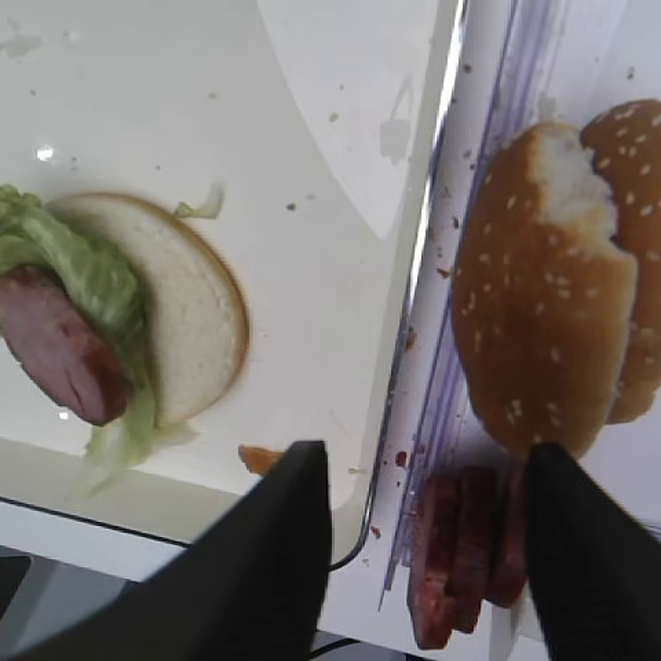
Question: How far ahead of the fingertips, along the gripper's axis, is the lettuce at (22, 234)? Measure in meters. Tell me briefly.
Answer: About 0.105m.

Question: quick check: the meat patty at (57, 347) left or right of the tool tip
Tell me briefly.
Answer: Confirmed: left.

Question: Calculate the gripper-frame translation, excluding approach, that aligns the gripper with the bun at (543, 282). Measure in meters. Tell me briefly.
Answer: Shift it 0.024m right and 0.029m up.

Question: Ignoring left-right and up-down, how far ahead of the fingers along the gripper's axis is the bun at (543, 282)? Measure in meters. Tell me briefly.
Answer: Around 0.031m to go.

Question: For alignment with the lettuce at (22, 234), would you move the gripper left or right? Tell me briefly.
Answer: Should be left.

